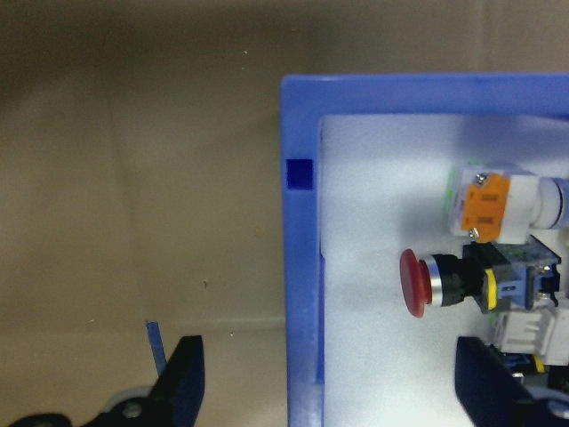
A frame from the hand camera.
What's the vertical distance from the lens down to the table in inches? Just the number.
10.4
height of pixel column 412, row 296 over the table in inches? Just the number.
2.4
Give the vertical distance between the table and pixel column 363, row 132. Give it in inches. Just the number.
1.0
